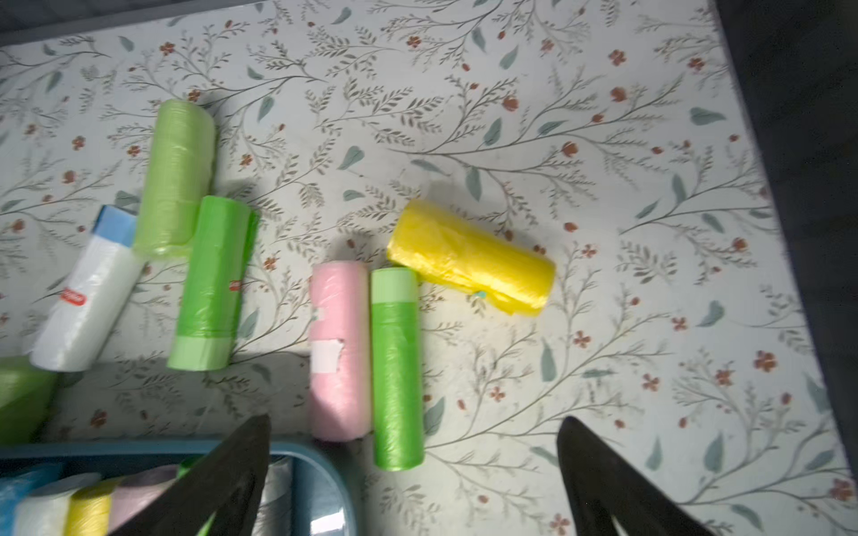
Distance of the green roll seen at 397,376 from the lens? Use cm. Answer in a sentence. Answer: The green roll seen at 397,376 lies at roughly 23.8 cm from the camera.
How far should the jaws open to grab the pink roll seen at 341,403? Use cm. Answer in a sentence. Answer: The width of the pink roll seen at 341,403 is 4.7 cm.
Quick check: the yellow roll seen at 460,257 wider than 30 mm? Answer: yes
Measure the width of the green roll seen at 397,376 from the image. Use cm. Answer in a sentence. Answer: The green roll seen at 397,376 measures 3.9 cm across.
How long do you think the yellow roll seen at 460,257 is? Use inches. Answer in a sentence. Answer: In real life, the yellow roll seen at 460,257 is about 5.2 in long.
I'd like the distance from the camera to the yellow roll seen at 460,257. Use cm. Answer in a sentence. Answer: Along the camera's viewing axis, the yellow roll seen at 460,257 is 24.4 cm out.
